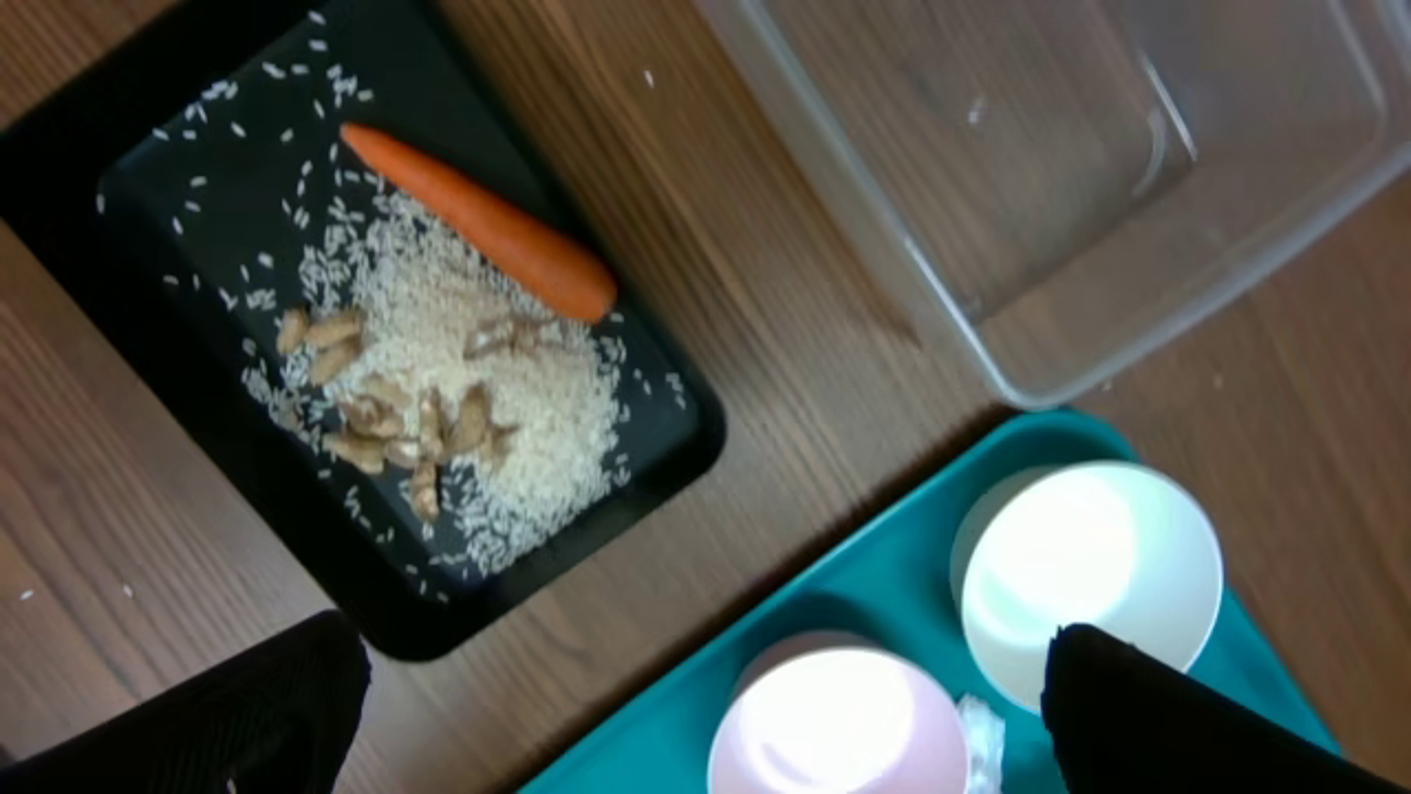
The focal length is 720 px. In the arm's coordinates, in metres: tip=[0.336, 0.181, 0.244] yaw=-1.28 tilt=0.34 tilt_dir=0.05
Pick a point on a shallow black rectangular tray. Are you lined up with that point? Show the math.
Shallow black rectangular tray: pixel (80, 151)
Where the gripper would land: (661, 405)
Gap right in the image ≈ -0.242 m
Gap up in the image ≈ 0.108 m
Image right, in the arm's axes = (cos(yaw), sin(yaw)) = (cos(-1.28), sin(-1.28)) = (0.287, -0.958)
Image up, in the arm's axes = (-sin(yaw), cos(yaw)) = (0.958, 0.287)
Move = gap right × image right + gap up × image up = -0.242 × (0.287, -0.958) + 0.108 × (0.958, 0.287) = (0.034, 0.263) m
Target = tip + move = (0.336, 0.181) + (0.034, 0.263) = (0.370, 0.444) m
Distance to move = √(0.034² + 0.263²) = 0.265 m
Lined up (within 0.02 m)? 0.265 ≥ 0.02, so no
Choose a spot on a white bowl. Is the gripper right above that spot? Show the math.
White bowl: pixel (1085, 539)
Where the gripper would land: (661, 405)
Gap right in the image ≈ 0.209 m
Gap up in the image ≈ -0.065 m
Image right, in the arm's axes = (cos(yaw), sin(yaw)) = (cos(-1.28), sin(-1.28)) = (0.287, -0.958)
Image up, in the arm's axes = (-sin(yaw), cos(yaw)) = (0.958, 0.287)
Move = gap right × image right + gap up × image up = 0.209 × (0.287, -0.958) + (-0.065) × (0.958, 0.287) = (-0.002, -0.219) m
Target = tip + move = (0.336, 0.181) + (-0.002, -0.219) = (0.334, -0.038) m
Distance to move = √((-0.002)² + (-0.219)²) = 0.219 m
Lined up (within 0.02 m)? 0.219 ≥ 0.02, so no
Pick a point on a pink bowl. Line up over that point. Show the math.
Pink bowl: pixel (841, 724)
Where the gripper would land: (661, 405)
Gap right in the image ≈ 0.091 m
Gap up in the image ≈ -0.163 m
Image right, in the arm's axes = (cos(yaw), sin(yaw)) = (cos(-1.28), sin(-1.28)) = (0.287, -0.958)
Image up, in the arm's axes = (-sin(yaw), cos(yaw)) = (0.958, 0.287)
Move = gap right × image right + gap up × image up = 0.091 × (0.287, -0.958) + (-0.163) × (0.958, 0.287) = (-0.130, -0.134) m
Target = tip + move = (0.336, 0.181) + (-0.130, -0.134) = (0.206, 0.047) m
Distance to move = √((-0.130)² + (-0.134)²) = 0.187 m
Lined up to begin with (within 0.02 m)? 0.187 ≥ 0.02, so no
